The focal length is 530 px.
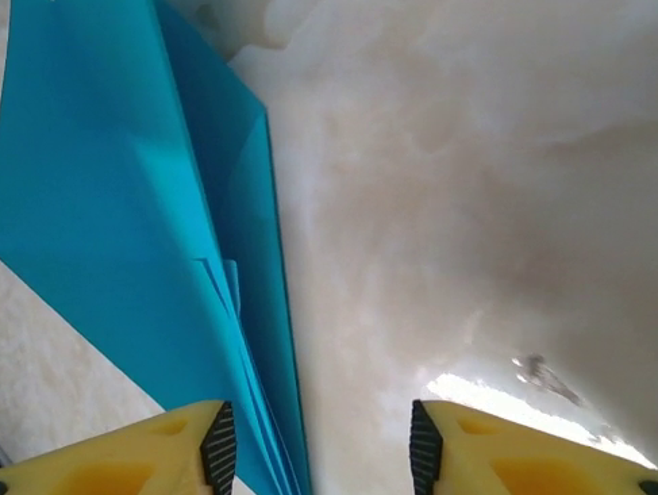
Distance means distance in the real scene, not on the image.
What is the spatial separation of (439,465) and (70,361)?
0.866 feet

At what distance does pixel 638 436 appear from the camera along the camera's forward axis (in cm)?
9.7

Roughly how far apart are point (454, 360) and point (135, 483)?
0.242 feet

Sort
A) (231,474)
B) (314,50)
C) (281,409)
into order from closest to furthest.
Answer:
(231,474) < (314,50) < (281,409)

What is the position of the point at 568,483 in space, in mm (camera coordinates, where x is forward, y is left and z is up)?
(70, -31, -30)

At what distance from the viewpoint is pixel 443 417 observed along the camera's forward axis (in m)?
0.083

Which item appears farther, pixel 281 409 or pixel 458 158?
pixel 281 409

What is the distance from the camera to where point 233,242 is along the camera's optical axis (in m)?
0.166

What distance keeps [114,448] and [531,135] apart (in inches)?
3.52

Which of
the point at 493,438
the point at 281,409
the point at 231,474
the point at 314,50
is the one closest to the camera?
the point at 493,438

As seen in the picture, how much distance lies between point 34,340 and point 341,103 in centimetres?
28.5

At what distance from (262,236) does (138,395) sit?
0.400 feet

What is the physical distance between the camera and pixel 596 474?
66 mm

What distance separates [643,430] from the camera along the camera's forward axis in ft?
0.316

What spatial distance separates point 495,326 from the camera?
113 millimetres

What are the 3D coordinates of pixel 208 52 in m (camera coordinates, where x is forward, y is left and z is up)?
(0.166, 0.038, 0.062)

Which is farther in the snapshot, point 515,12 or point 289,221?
point 289,221

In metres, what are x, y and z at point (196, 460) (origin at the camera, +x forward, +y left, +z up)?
(0.073, 0.018, -0.029)

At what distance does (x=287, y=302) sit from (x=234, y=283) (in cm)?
1.7

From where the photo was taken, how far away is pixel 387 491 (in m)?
0.141

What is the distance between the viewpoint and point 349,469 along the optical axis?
0.150 meters

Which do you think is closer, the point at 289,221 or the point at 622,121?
the point at 622,121

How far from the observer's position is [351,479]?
0.490 feet
